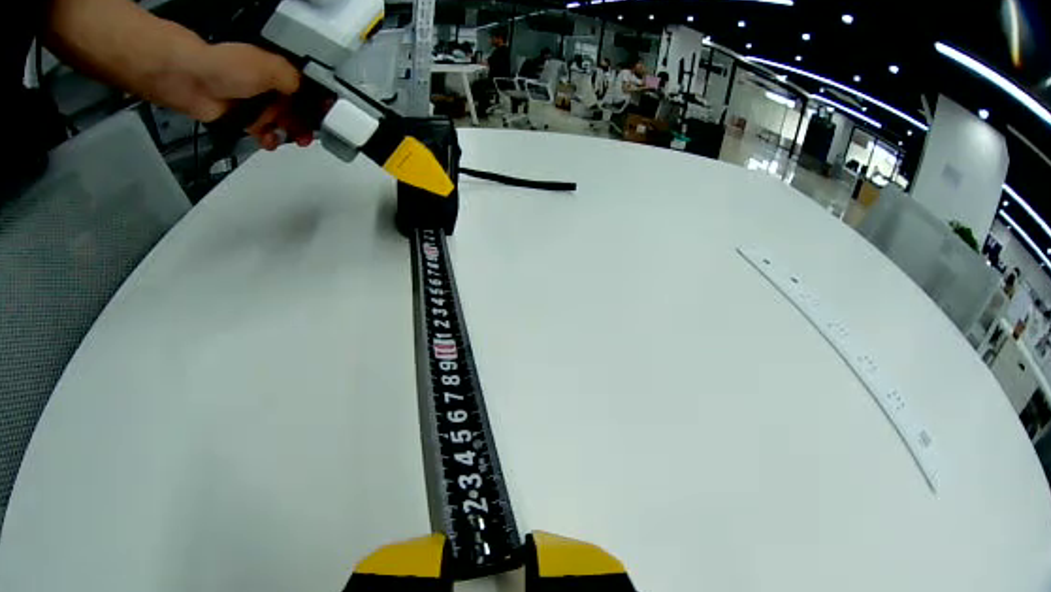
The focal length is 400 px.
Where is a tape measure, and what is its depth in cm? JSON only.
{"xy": [469, 494], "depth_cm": 12.5}
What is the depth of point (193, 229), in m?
0.30
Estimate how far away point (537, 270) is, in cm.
26.9
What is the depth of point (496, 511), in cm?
12.0
